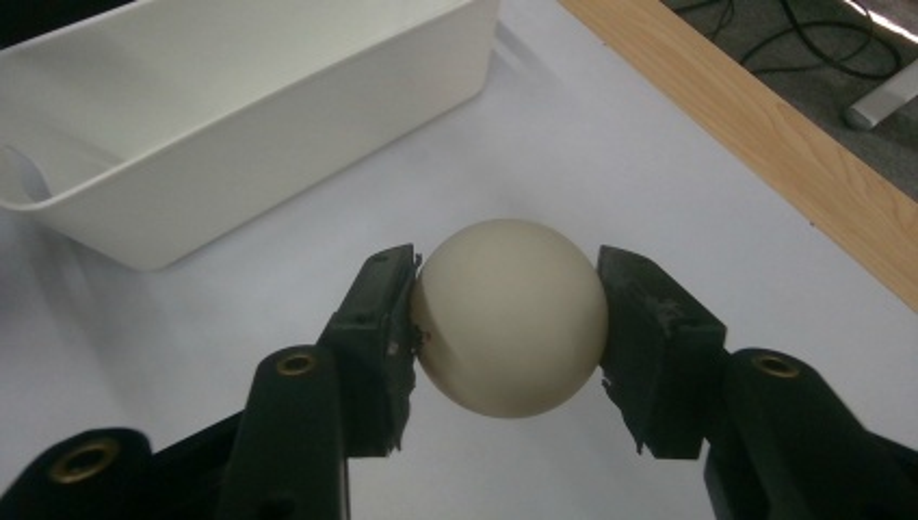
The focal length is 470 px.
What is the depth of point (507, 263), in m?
0.090
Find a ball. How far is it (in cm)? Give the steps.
Position in the image: (507, 297)
Endpoints: (494, 222), (526, 415)
Size in pixels = √((526 - 494)² + (415 - 222)²) = 196 px
True size ≈ 3.8 cm
Distance = focal length × true size / size in pixels = 470 × 3.8 / 196 = 9.1 cm
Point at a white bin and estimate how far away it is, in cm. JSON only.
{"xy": [189, 105], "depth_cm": 30.5}
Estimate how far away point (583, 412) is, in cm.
26.3
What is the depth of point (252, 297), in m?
0.283
